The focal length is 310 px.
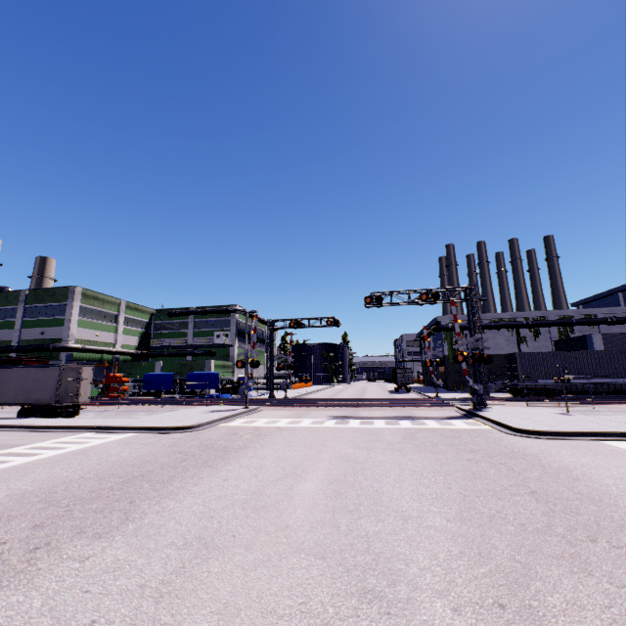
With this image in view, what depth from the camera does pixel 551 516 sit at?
5.89 meters

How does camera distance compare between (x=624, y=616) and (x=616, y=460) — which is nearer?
(x=624, y=616)

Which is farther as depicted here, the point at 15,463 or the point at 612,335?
the point at 612,335

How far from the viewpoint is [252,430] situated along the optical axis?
15.8 m

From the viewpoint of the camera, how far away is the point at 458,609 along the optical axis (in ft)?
11.9

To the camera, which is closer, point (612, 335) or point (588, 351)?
point (588, 351)

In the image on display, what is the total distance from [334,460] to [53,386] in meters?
22.2

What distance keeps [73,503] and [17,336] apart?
4976 cm

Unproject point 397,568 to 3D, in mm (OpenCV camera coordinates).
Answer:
(1190, 3598, 4402)

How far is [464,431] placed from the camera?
1455 centimetres

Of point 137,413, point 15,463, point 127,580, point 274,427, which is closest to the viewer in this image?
point 127,580

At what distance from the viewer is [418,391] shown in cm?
4266

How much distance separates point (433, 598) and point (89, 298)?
52905mm

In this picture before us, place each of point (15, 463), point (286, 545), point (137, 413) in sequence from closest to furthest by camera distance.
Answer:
point (286, 545) < point (15, 463) < point (137, 413)

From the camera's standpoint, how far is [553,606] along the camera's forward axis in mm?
3637

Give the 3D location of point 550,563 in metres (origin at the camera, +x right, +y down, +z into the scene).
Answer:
(3.37, 3.57, 4.45)

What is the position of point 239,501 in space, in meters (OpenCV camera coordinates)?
(-1.63, 4.15, 6.89)

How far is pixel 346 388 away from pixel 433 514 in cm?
5771

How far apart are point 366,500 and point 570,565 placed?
3.49 meters

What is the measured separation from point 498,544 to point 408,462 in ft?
15.8

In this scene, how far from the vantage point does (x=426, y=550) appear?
15.9ft

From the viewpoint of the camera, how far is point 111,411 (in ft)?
86.6

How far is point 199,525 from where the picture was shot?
228 inches
